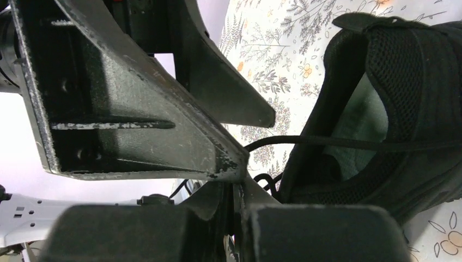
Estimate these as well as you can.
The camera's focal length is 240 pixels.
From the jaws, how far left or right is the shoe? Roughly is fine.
right: 7 centimeters
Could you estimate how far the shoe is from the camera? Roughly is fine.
10 centimeters
